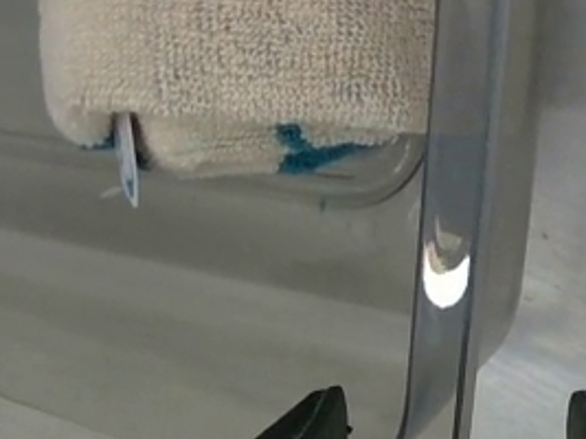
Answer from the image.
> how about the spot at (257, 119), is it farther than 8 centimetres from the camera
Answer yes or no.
yes
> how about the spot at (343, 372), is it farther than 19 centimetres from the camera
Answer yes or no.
yes
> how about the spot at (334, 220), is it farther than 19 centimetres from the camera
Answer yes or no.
yes
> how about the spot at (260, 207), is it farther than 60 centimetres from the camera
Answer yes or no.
no
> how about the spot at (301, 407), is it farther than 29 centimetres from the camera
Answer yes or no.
no
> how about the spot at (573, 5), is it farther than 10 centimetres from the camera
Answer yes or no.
yes
